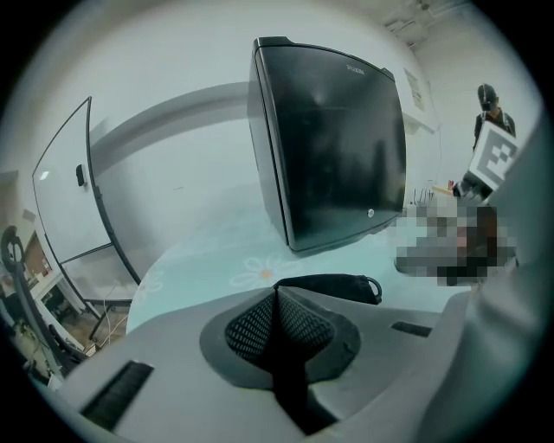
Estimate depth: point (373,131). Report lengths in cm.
It's 21.4 centimeters away.
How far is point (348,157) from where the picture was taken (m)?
The depth is 0.225 meters.
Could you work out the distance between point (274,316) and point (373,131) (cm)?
Straight line: 37.4 centimeters.
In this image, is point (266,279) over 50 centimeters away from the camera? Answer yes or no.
no
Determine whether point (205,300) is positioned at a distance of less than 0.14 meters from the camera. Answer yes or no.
no
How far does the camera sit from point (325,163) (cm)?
I'd estimate 22.2 centimeters.
